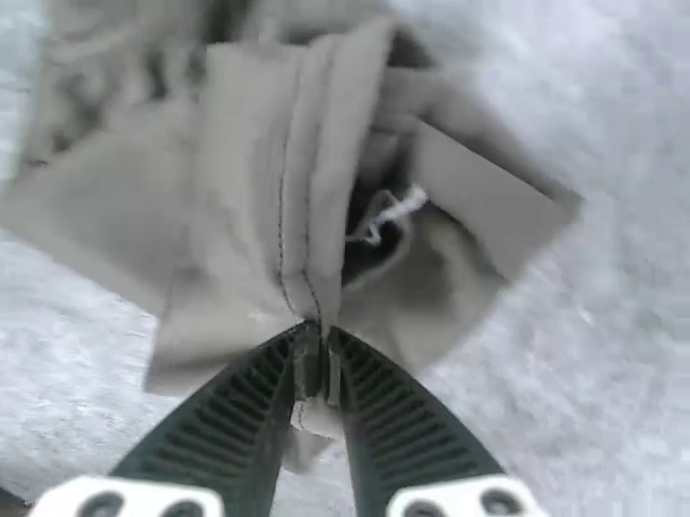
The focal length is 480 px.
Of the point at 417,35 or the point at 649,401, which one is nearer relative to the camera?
the point at 417,35

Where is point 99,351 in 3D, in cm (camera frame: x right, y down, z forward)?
(-11.5, 4.2, 22.0)

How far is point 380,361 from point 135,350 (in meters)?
0.147

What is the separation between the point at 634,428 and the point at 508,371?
7.2cm

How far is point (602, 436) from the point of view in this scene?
235mm

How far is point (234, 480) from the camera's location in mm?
81

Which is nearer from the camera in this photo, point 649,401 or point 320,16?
point 320,16

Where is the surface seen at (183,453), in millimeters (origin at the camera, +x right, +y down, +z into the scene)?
(-30, 34, 84)

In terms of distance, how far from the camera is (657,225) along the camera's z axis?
0.186 m

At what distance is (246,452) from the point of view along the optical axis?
0.087 metres

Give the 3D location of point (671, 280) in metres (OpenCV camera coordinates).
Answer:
(0.127, 0.009, 0.196)

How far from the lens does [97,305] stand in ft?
0.684

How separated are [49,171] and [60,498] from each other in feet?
0.421

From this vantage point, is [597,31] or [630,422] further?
[630,422]

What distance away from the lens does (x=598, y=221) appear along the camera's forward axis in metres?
0.186

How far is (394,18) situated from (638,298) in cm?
14.7

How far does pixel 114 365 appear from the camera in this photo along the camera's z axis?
22.3 centimetres

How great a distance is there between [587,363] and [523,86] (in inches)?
4.92

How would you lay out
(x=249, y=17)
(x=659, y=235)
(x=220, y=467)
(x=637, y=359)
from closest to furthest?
(x=220, y=467) < (x=249, y=17) < (x=659, y=235) < (x=637, y=359)

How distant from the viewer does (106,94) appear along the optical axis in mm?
158

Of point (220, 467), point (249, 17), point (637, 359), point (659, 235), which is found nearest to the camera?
point (220, 467)

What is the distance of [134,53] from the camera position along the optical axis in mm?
153

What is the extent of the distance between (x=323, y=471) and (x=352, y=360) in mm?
157
